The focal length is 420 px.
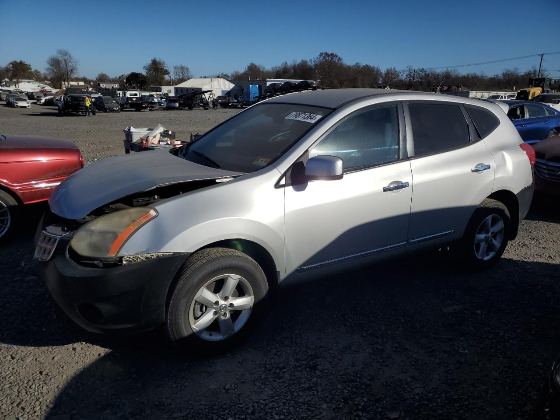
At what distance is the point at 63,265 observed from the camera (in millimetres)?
2539

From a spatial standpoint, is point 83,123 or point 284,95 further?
point 83,123

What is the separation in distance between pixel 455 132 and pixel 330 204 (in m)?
1.64

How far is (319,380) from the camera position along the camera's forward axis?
8.77ft

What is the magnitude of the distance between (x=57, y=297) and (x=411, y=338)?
2.45 meters

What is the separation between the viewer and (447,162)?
144 inches

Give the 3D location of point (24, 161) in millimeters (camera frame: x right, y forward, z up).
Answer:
(-2750, 4551, 525)

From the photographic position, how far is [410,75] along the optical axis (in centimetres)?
4300

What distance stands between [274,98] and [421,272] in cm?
230

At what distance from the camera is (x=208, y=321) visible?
2.75 m

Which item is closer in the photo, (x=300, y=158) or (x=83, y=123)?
(x=300, y=158)

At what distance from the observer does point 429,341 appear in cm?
312

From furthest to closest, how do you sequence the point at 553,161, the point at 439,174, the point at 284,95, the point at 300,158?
the point at 553,161
the point at 284,95
the point at 439,174
the point at 300,158

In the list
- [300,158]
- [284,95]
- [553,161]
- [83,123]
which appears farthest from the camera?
[83,123]

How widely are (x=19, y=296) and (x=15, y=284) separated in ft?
0.90

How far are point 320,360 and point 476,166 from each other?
2.27 metres

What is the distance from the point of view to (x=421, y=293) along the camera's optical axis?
3.87 m

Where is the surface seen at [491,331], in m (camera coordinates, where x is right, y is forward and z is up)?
(1.63, 3.25, -0.94)

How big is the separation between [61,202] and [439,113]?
3178mm

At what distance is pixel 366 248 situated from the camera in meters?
3.32

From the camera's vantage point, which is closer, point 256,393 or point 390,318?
point 256,393

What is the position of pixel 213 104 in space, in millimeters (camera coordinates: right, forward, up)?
(-7738, 49406, 12334)

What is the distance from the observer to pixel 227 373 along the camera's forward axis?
272cm
